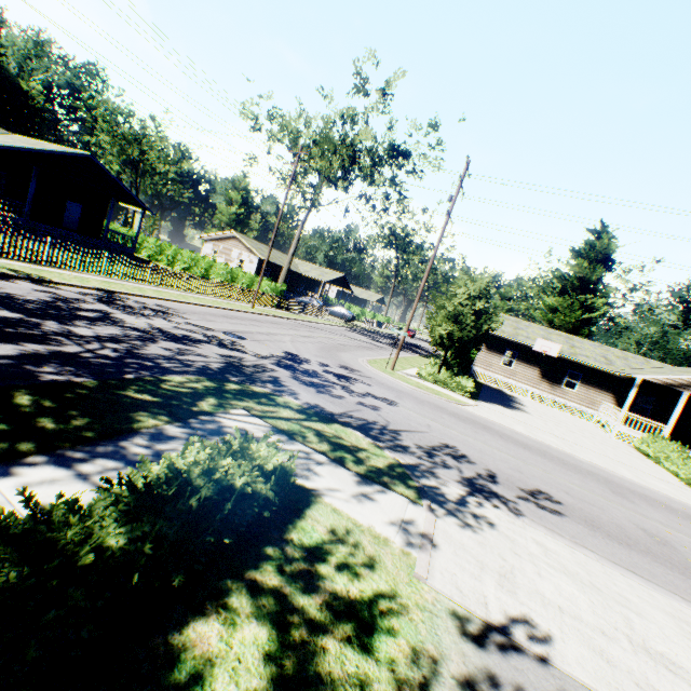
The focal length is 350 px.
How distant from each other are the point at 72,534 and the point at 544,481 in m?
11.0

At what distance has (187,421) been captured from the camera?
6.18 metres

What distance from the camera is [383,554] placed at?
4.59m

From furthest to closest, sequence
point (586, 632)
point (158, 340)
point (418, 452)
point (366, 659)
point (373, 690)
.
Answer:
1. point (158, 340)
2. point (418, 452)
3. point (586, 632)
4. point (366, 659)
5. point (373, 690)

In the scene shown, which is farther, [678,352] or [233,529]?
[678,352]

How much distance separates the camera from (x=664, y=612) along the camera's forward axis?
5492 millimetres

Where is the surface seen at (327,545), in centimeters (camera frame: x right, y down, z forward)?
(-23, 260, 449)

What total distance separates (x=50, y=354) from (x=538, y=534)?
10.4 metres

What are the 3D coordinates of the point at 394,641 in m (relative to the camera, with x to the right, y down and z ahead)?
(0.50, 3.00, 3.49)

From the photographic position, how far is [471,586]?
4.62m

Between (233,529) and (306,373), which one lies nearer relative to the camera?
(233,529)

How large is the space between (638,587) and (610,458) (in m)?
13.2

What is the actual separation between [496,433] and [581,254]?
114 feet

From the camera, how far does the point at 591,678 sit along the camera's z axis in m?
3.86

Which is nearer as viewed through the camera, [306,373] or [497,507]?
[497,507]

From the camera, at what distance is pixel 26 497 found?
2613 millimetres

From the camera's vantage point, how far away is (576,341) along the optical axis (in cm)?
3139

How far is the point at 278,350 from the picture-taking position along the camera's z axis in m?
15.0

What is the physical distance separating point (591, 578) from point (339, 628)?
488cm

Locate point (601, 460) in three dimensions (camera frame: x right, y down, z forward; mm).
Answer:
(11231, 5036, 15133)

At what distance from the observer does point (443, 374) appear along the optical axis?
19.8 metres

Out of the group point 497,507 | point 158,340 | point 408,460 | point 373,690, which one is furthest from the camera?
point 158,340

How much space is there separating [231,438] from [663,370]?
32.1 metres
